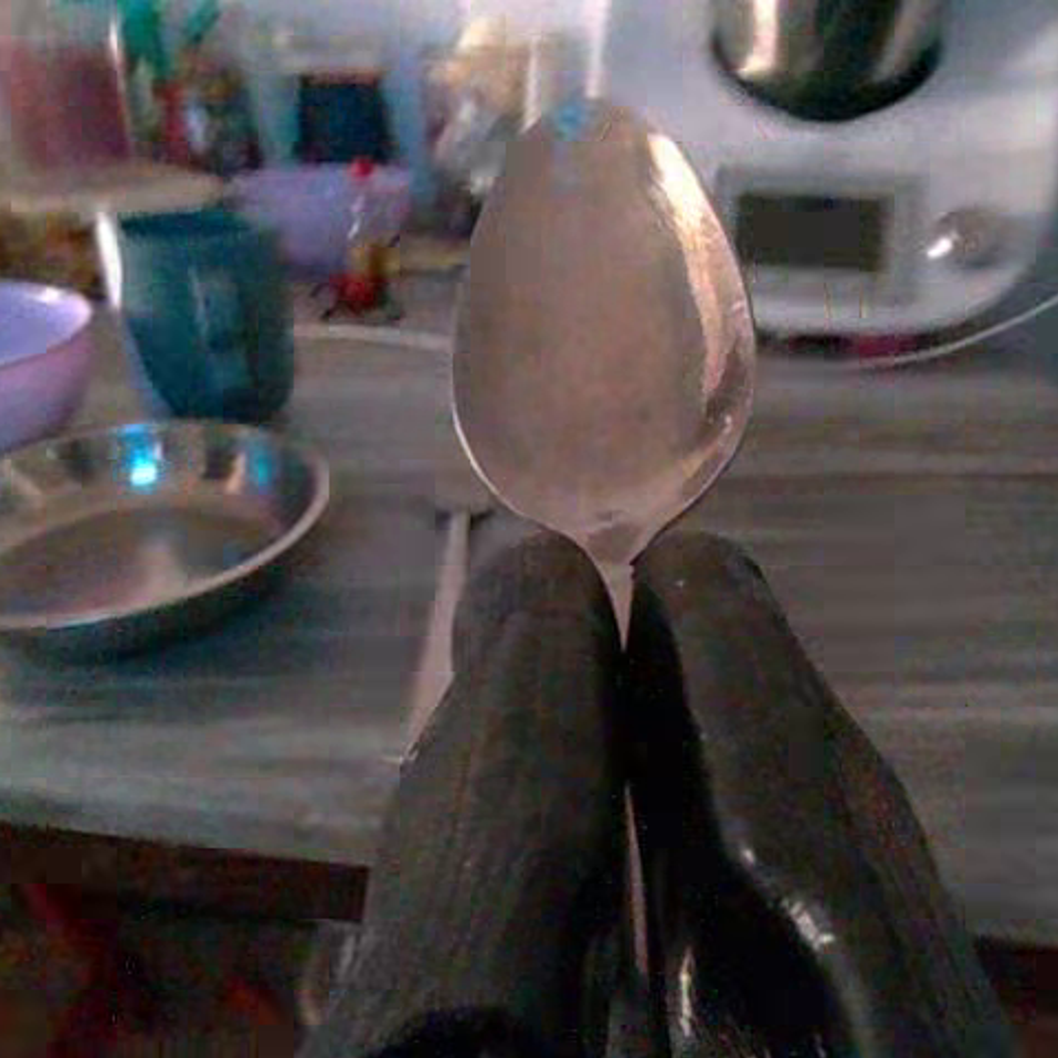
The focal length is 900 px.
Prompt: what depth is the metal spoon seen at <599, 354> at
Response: 12.1 centimetres

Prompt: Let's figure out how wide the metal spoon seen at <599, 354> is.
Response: 4.5 centimetres

